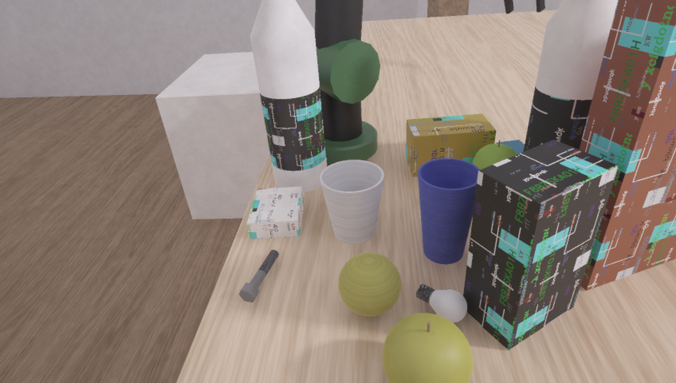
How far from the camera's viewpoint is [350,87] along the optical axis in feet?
2.239

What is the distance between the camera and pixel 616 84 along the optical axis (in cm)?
38.3

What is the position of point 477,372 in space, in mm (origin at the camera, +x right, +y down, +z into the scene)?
(129, 167, 403)

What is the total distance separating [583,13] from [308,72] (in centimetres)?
33.6

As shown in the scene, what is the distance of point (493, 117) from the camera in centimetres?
87.2

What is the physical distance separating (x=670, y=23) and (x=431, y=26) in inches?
51.90

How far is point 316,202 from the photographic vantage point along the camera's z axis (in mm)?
659

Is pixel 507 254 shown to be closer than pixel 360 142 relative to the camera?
Yes

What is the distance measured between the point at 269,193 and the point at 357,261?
0.771ft

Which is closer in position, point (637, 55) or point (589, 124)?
point (637, 55)

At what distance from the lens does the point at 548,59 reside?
1.754 feet

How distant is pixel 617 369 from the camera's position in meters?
0.396

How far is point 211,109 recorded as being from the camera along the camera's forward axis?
6.401 ft

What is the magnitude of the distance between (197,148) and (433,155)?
1.614 m

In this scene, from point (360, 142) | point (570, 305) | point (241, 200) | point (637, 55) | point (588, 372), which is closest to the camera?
point (637, 55)

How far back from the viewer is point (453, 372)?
343 mm

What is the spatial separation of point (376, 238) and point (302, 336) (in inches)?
6.99

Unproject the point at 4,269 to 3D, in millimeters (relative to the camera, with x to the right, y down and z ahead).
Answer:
(-1581, 368, 2060)

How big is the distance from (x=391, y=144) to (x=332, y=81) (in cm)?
19.5

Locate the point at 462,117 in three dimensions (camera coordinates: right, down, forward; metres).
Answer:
(0.203, -0.120, 0.707)

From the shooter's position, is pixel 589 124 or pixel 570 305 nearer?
pixel 589 124

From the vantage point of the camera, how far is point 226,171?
6.963ft

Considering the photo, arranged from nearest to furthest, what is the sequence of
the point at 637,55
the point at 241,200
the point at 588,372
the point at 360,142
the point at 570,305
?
the point at 637,55 → the point at 588,372 → the point at 570,305 → the point at 360,142 → the point at 241,200
